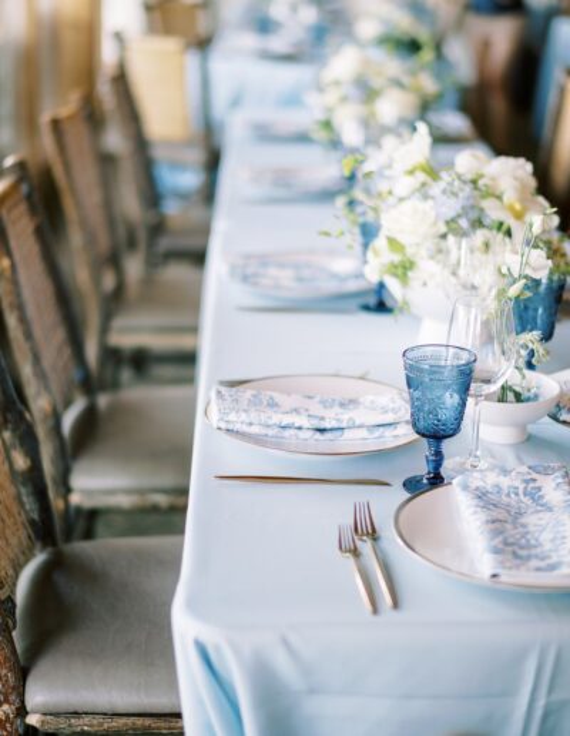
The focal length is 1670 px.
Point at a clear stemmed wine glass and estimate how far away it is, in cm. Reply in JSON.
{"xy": [489, 351], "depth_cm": 207.5}
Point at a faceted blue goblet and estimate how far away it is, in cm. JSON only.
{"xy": [436, 401], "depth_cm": 197.1}
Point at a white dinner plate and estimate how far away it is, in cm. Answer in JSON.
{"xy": [325, 391], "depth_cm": 226.4}
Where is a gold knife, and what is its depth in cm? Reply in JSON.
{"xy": [301, 479], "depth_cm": 202.7}
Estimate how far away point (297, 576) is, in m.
1.826
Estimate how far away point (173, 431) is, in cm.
291.8
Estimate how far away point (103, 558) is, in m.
2.431
